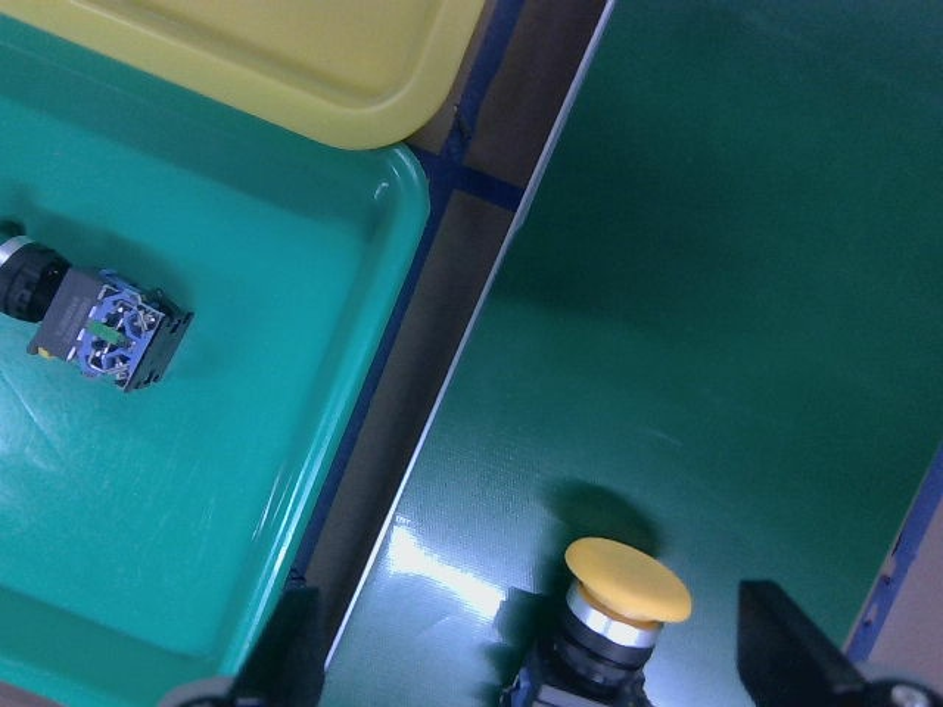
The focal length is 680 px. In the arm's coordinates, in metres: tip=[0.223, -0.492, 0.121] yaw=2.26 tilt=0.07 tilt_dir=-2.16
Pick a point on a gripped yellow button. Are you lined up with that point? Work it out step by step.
Gripped yellow button: pixel (629, 585)
Spot straight below the gripper: (517, 533)
Error right in the image ≈ 0.032 m
Error up in the image ≈ -0.011 m
Image right, in the arm's axes = (cos(yaw), sin(yaw)) = (cos(2.26), sin(2.26)) = (-0.636, 0.772)
Image up, in the arm's axes = (-sin(yaw), cos(yaw)) = (-0.772, -0.636)
Move = error right × image right + error up × image up = 0.032 × (-0.636, 0.772) + (-0.011) × (-0.772, -0.636) = (-0.012, 0.032) m
Target = tip + move = (0.223, -0.492) + (-0.012, 0.032) = (0.211, -0.460) m
Distance to move = √((-0.012)² + 0.032²) = 0.034 m
Lined up (within 0.02 m)? 0.034 ≥ 0.02, so no
